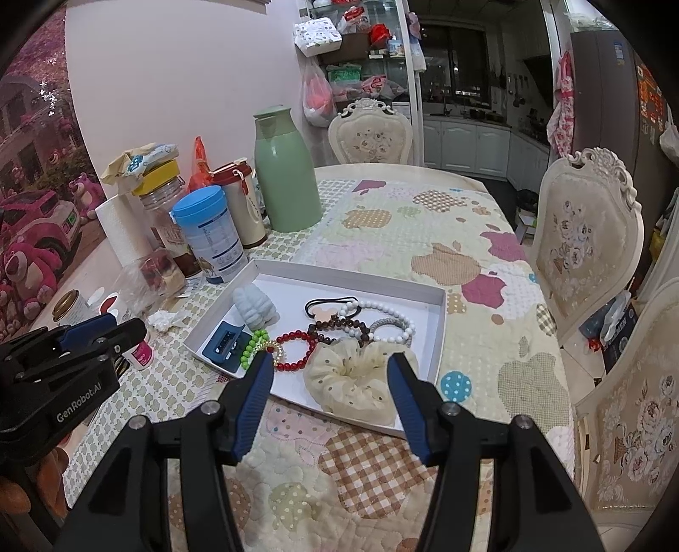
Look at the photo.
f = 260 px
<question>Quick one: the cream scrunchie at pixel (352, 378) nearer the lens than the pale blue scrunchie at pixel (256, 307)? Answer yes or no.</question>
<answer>yes</answer>
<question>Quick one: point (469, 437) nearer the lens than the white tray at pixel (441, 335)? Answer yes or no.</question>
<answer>yes</answer>
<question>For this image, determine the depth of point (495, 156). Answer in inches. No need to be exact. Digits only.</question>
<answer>94</answer>
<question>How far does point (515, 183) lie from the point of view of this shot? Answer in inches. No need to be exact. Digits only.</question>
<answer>86</answer>
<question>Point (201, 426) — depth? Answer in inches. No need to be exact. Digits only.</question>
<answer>3</answer>
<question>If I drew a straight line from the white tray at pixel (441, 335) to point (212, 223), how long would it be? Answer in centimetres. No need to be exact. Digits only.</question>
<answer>40</answer>
